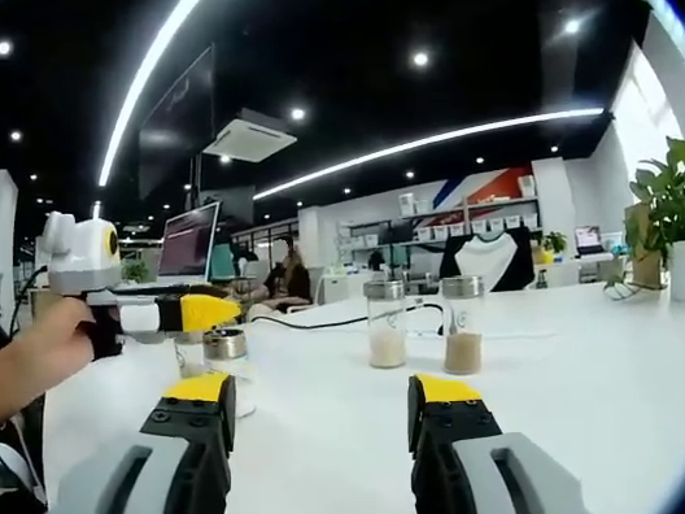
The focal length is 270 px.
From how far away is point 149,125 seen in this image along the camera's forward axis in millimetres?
819

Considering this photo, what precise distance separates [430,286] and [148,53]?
4.444 metres

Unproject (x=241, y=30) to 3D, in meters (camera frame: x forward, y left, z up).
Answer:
(1.685, 0.841, 2.019)

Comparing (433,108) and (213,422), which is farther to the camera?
(433,108)

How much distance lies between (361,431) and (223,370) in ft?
0.454

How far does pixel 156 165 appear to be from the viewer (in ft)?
2.576

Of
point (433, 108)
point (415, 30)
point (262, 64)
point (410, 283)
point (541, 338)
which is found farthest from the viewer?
point (410, 283)

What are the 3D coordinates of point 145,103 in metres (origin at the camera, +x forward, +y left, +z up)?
(2.187, 2.234, 1.802)

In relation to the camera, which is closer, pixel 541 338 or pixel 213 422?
pixel 213 422

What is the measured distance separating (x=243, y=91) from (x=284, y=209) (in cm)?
337.0

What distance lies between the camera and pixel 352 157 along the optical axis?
4372 mm

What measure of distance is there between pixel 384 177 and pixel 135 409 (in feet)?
19.353

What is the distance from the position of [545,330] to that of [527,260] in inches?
24.80

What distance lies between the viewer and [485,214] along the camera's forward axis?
14.610ft

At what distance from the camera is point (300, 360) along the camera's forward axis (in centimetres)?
41.9

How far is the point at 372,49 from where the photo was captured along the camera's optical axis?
85.70 inches

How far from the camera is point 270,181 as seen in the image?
5159 mm

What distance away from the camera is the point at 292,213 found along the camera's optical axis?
585.2cm

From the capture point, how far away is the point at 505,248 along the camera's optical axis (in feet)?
3.334

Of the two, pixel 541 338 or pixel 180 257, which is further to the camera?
pixel 180 257

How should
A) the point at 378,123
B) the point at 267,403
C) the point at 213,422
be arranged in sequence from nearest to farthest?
1. the point at 213,422
2. the point at 267,403
3. the point at 378,123

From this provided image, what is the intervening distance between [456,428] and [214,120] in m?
0.763

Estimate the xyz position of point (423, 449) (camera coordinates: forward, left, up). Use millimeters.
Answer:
(66, -26, -58)
